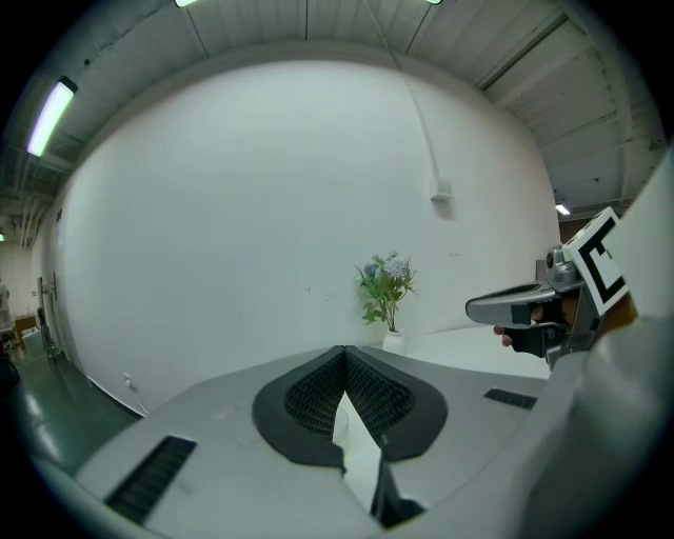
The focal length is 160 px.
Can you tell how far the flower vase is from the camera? 0.350 m
